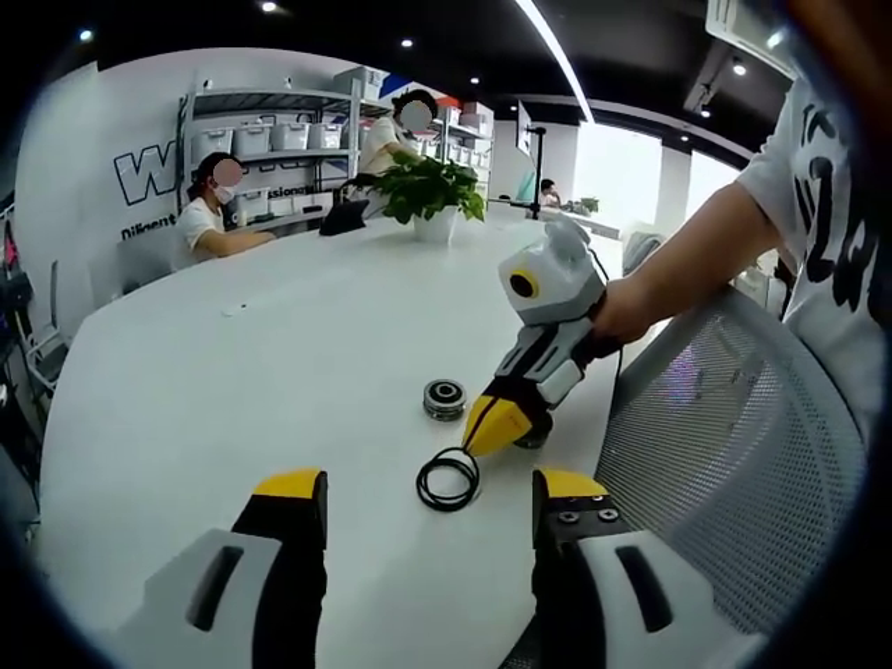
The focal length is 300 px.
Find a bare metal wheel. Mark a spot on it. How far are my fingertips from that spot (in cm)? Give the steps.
Where the fingertips would meet: pixel (451, 479), depth ≈ 11.6 cm
Bare metal wheel: pixel (446, 402), depth ≈ 27.0 cm
Ahead = object depth - fingertip depth = 27.0 - 11.6 = 15.4 cm
Right of the fingertips ≈ 0.0 cm
Down from the fingertips ≈ -0.2 cm
Distance = sqrt(ahead^2 + right^2 + down^2) = sqrt(15.4^2 + 0.0^2 + (-0.2)^2) = 15.4 cm
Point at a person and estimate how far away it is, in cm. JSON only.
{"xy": [209, 223], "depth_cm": 81.9}
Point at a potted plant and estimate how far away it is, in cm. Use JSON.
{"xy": [425, 188], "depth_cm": 79.0}
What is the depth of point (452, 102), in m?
3.274
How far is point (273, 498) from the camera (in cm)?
7.7
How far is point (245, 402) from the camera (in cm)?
26.9
